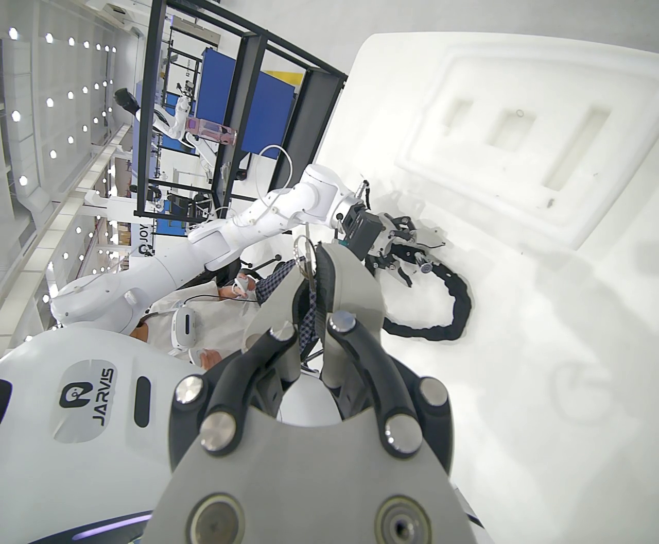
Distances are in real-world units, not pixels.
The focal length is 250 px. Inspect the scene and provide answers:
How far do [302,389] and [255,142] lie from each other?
2.09 m

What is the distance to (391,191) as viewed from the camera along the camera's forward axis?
517 millimetres

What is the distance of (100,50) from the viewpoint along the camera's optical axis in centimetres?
423.2

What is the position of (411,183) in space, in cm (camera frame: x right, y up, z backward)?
(17.8, 15.6, -47.4)

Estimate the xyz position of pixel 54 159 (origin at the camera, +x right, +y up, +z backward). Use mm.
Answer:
(-4741, 1852, -4051)

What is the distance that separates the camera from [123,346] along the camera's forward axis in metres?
0.35

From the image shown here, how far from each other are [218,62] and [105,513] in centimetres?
237.6

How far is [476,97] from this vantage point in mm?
350

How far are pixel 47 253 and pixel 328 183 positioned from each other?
5.56 meters

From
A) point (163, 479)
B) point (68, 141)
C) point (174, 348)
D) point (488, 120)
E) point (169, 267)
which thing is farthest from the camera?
point (68, 141)

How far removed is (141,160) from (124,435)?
102.0 centimetres

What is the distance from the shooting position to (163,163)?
447.8 centimetres

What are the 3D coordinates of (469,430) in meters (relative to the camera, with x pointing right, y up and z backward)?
(0.232, -0.258, -0.360)

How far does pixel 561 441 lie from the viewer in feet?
0.87

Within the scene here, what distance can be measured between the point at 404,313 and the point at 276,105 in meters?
2.15

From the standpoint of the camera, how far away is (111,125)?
203.47 inches

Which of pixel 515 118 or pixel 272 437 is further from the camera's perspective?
pixel 515 118

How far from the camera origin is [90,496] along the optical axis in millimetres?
211

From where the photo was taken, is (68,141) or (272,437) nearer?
(272,437)

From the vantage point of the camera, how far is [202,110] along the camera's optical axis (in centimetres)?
188.1

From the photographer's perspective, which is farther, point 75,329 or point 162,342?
point 162,342

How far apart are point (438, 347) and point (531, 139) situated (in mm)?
332

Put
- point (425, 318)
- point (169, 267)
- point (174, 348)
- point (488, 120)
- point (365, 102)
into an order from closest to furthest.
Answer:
1. point (488, 120)
2. point (425, 318)
3. point (169, 267)
4. point (365, 102)
5. point (174, 348)
